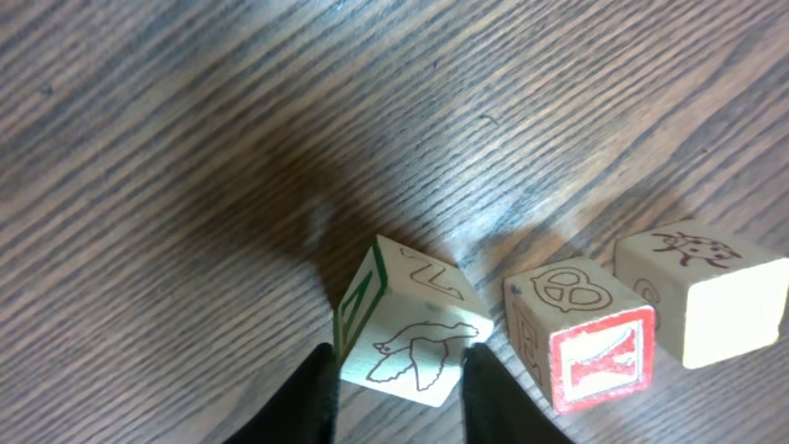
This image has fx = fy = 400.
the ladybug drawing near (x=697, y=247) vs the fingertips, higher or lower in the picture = higher
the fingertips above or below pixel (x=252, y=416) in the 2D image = above
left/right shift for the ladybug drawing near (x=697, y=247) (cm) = 8.9 to the right
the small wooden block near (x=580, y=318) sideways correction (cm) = 4.9 to the right
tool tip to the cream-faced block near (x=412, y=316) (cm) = 1.3
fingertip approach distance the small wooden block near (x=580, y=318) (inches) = 0.5
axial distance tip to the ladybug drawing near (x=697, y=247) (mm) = 31
